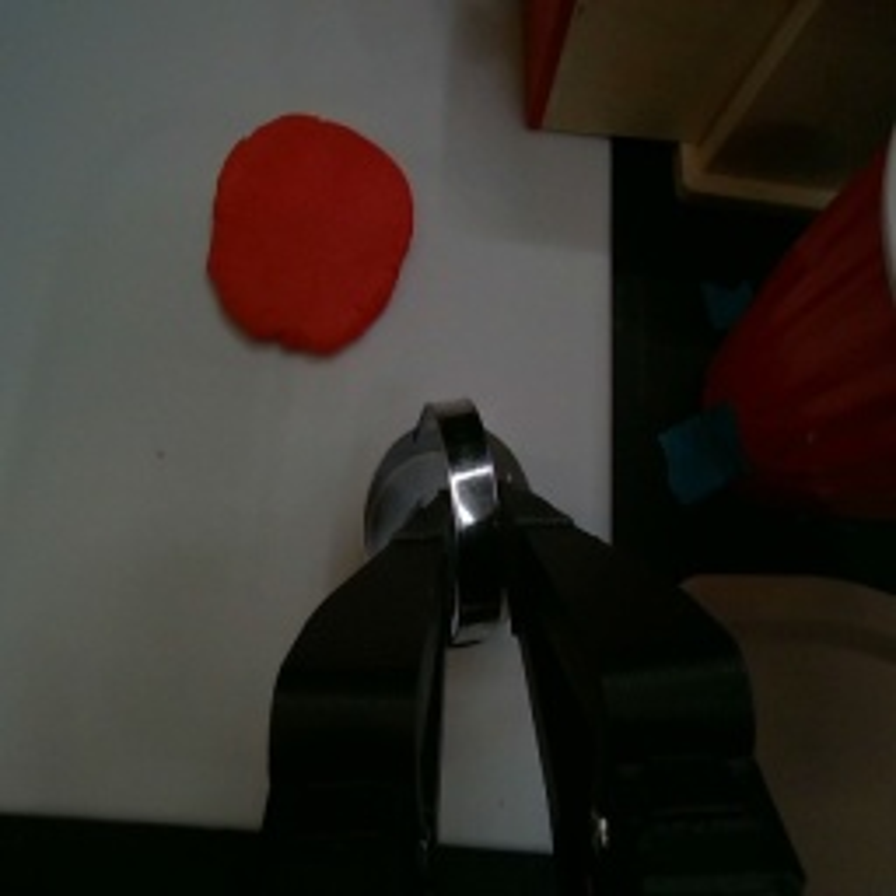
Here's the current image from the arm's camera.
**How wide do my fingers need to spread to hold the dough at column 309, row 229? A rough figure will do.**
0.08 m.

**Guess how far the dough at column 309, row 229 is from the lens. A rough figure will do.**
0.22 m.

